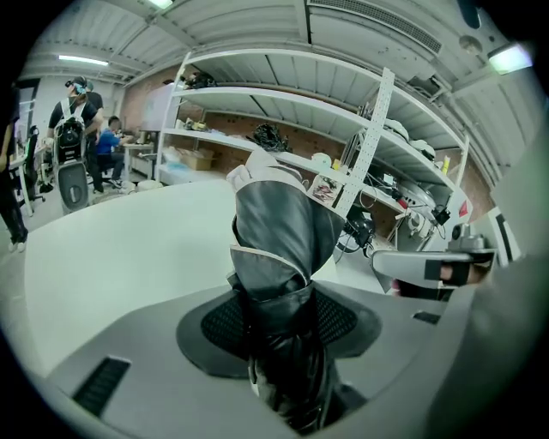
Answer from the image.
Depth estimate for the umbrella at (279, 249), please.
79 mm.
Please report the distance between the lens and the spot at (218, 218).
330 mm.
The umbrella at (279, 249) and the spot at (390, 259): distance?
126 mm.
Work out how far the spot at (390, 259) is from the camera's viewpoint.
109 mm.
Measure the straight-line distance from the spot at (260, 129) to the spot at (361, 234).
1107 mm.
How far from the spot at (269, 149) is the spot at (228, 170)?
1044 mm.
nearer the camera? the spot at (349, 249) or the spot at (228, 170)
The spot at (349, 249).
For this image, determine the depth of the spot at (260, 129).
859 mm.
